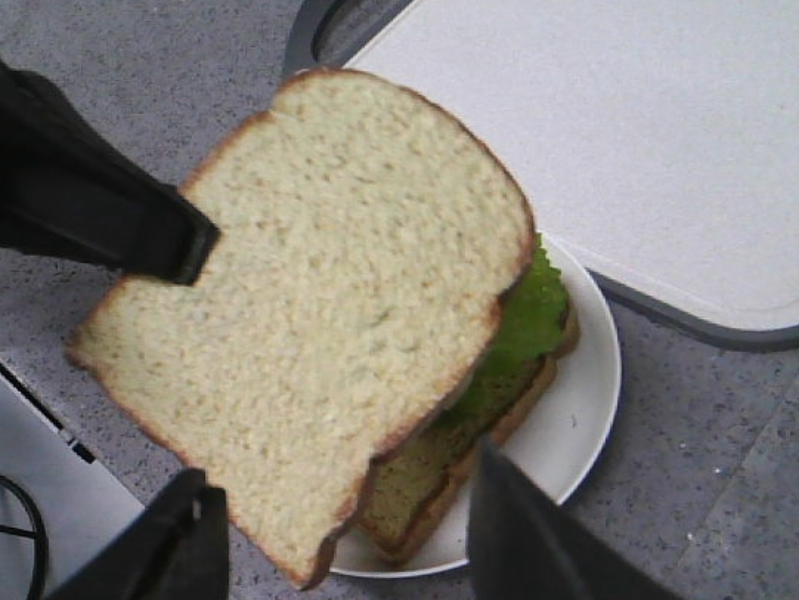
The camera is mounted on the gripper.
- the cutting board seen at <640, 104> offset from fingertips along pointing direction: 11.9 inches
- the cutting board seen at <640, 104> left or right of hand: right
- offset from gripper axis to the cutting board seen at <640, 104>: 6.2 inches to the right, then 1.6 inches up
